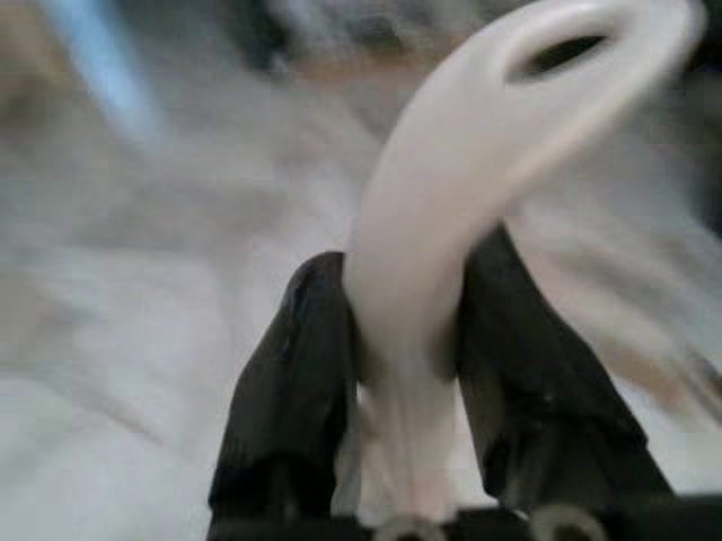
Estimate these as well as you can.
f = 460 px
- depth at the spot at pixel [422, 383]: 8.2 cm
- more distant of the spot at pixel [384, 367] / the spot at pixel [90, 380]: the spot at pixel [90, 380]
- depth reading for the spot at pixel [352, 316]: 7.5 cm
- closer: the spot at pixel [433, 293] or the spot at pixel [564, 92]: the spot at pixel [433, 293]
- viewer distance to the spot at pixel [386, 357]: 7.8 cm
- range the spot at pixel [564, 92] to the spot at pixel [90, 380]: 117.1 cm
